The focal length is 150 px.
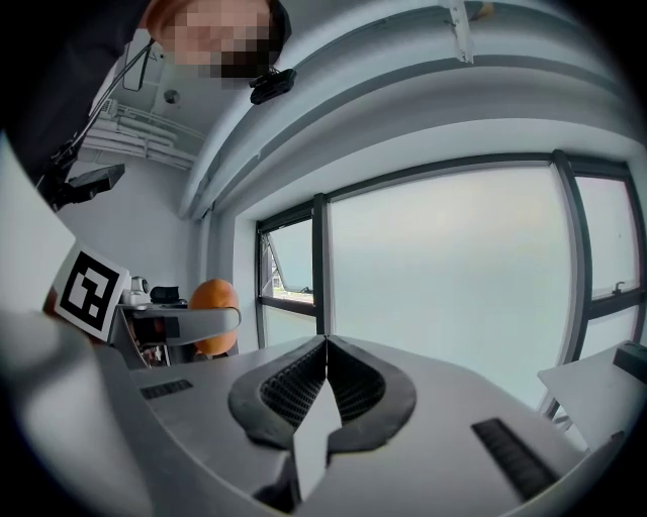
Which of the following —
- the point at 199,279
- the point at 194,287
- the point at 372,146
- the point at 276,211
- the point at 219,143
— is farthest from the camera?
the point at 194,287

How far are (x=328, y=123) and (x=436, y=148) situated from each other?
58.9cm

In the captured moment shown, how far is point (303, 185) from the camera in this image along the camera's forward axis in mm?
957

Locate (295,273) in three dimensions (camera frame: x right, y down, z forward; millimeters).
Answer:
(-314, 155, 1538)

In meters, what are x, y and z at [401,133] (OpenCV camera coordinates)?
(0.328, -0.543, 0.522)

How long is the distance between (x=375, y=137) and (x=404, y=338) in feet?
3.590

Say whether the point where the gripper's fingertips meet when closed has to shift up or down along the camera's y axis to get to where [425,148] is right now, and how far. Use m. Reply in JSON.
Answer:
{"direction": "up", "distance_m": 0.585}

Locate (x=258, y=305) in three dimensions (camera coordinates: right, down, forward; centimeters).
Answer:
(-73.8, 51.4, 154.0)

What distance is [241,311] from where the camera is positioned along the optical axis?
140.4cm

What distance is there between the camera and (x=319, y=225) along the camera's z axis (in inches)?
42.63

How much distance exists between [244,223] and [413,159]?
5.139 feet

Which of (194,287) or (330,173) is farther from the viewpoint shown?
(194,287)

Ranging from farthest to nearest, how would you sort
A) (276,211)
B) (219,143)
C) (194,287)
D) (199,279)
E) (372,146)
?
1. (194,287)
2. (199,279)
3. (276,211)
4. (219,143)
5. (372,146)

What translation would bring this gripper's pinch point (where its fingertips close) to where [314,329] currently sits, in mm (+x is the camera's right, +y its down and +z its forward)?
(-87, 522, 1054)

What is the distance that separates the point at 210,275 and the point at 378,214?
6.763 ft

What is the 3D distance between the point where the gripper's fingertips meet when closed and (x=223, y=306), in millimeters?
115

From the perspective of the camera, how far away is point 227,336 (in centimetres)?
14.0

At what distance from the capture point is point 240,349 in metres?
1.361

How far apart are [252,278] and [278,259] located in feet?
1.151

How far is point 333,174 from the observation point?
84.4 centimetres

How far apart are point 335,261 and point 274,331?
3.466ft

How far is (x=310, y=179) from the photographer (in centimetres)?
88.8

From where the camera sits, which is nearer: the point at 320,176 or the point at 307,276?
the point at 320,176

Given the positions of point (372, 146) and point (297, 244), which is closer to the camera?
point (372, 146)

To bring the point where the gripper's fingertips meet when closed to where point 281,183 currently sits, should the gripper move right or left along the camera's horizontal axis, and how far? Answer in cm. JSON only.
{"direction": "left", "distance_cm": 30.2}

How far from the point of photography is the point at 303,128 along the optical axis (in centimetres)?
72.9

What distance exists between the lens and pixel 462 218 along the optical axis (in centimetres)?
65.0
